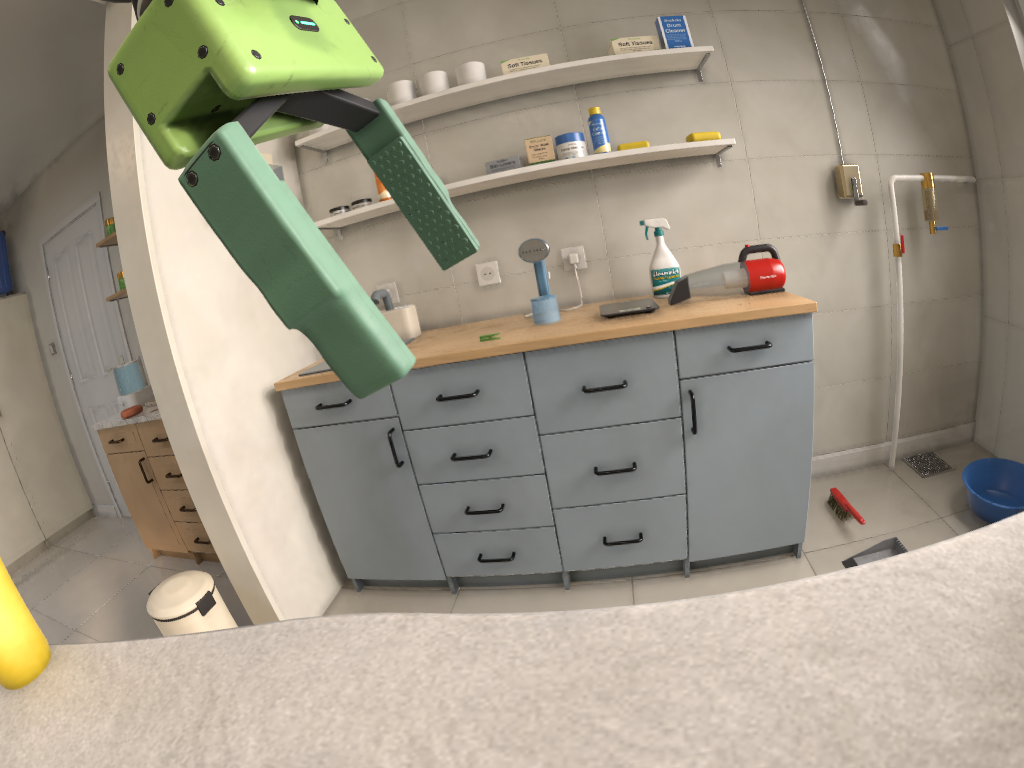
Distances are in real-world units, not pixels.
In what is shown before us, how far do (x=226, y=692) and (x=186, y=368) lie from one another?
1205 mm

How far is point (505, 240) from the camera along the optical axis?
5.690ft

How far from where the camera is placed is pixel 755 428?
4.106 feet

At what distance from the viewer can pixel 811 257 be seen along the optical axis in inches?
61.32

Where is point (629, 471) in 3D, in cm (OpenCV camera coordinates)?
(32.2, 24.0, 130.3)

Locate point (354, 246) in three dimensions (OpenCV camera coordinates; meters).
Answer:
(-0.625, -0.546, 1.828)

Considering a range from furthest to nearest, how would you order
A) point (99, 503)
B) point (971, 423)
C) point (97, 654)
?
point (99, 503), point (971, 423), point (97, 654)

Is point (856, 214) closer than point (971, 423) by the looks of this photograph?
Yes

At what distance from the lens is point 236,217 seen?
117mm

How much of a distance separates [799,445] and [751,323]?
1.308ft

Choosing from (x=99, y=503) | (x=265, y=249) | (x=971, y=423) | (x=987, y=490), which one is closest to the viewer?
(x=265, y=249)

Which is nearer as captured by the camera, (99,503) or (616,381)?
(616,381)

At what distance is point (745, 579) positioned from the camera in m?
1.358

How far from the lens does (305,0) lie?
0.145 m

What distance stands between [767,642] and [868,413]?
2008 millimetres

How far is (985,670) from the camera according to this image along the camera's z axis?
125mm

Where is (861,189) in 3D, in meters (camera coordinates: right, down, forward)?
(1.287, -0.716, 1.388)

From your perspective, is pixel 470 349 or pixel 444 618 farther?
pixel 470 349

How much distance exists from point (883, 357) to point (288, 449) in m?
2.318

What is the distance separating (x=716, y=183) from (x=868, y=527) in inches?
53.35

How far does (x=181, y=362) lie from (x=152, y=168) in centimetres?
56.5

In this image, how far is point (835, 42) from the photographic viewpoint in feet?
4.183

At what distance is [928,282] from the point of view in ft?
4.841
